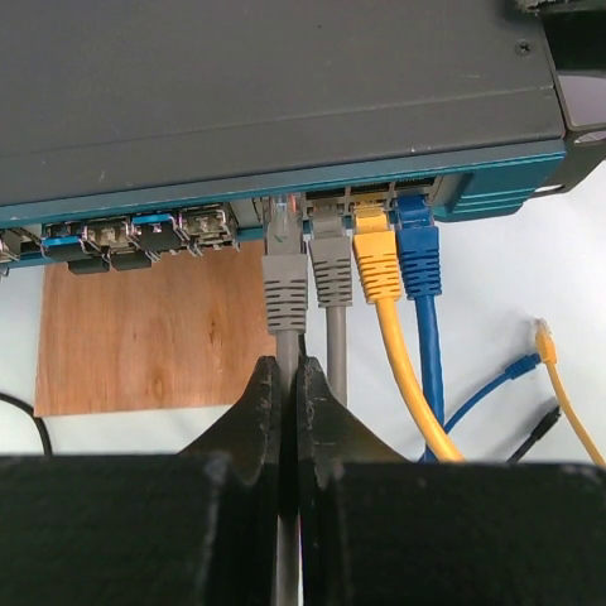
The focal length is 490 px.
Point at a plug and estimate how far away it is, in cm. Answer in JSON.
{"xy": [287, 284], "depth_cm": 14.0}
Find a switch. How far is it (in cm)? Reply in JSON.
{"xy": [206, 89], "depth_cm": 14.8}
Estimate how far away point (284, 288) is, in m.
0.140
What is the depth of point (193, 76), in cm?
15.0
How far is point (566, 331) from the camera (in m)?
0.425
